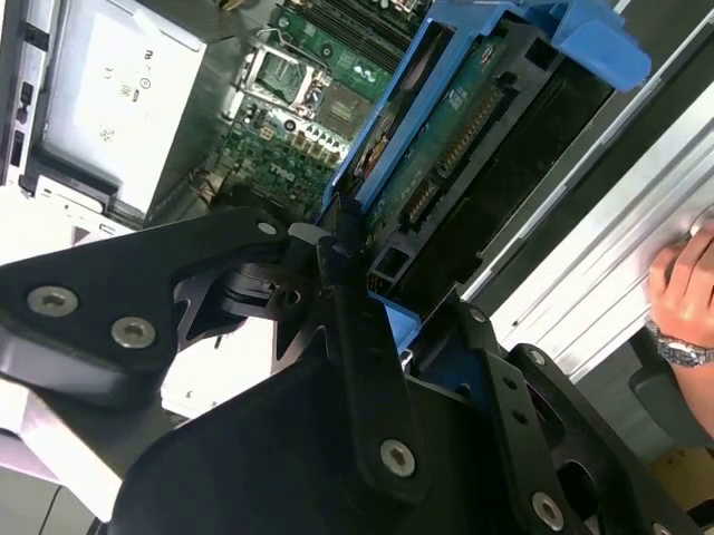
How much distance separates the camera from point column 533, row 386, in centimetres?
Roughly 11.5 centimetres.
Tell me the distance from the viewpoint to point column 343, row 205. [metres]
I'd estimate 0.152 metres.
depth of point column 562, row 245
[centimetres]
That's 49.6 centimetres.
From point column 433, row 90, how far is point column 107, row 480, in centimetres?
approx 12.1 centimetres
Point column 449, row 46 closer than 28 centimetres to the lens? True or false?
true
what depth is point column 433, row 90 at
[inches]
Its depth is about 5.1 inches.
